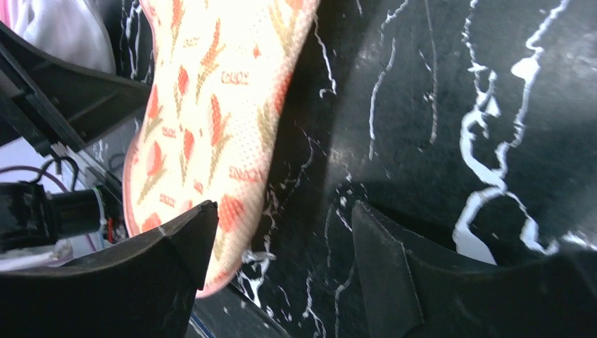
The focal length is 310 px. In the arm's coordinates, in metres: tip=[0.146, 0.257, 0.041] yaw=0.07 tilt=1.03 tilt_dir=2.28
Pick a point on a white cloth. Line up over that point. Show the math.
White cloth: at (58, 24)
Going straight down, the gripper lands at: (320, 199)
Error right in the image ≈ -0.268 m
Error up in the image ≈ 0.142 m
Image right, in the arm's axes = (cos(yaw), sin(yaw)) = (cos(0.07), sin(0.07)) = (0.998, 0.070)
Image up, in the arm's axes = (-sin(yaw), cos(yaw)) = (-0.070, 0.998)
Move = error right × image right + error up × image up = -0.268 × (0.998, 0.070) + 0.142 × (-0.070, 0.998) = (-0.277, 0.123) m
Goal = tip + move = (0.146, 0.257) + (-0.277, 0.123) = (-0.131, 0.380) m
Distance to move = √((-0.277)² + 0.123²) = 0.303 m
Lined up already (within 0.02 m)? 0.303 ≥ 0.02, so no
